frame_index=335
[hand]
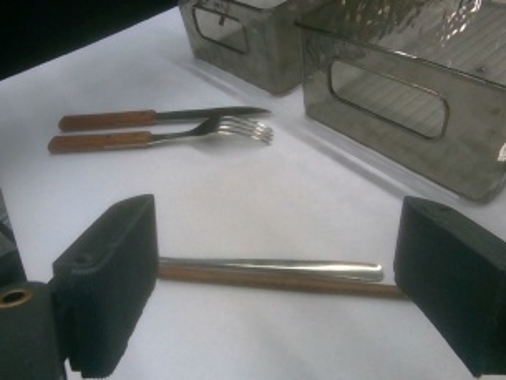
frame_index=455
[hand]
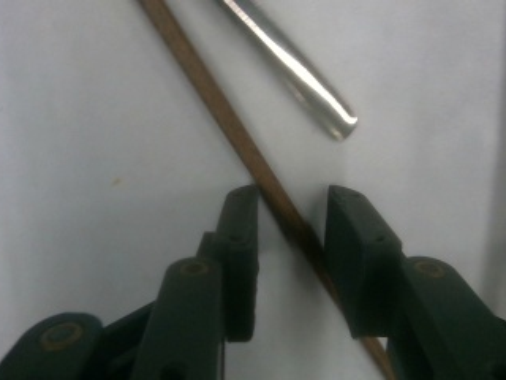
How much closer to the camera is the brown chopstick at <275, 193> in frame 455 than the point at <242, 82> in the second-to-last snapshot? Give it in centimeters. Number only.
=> 24.3
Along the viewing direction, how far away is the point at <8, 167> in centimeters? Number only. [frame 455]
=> 10.7
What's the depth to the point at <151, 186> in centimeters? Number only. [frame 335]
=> 27.1
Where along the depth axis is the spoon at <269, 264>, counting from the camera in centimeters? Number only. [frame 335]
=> 20.8
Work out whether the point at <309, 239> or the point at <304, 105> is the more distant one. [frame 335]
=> point at <304, 105>
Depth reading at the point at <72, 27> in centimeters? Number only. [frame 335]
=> 99.9
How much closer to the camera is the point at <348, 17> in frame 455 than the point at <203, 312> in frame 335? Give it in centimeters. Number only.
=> 9.4
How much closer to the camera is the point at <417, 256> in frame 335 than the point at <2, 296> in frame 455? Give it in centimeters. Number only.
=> 2.3
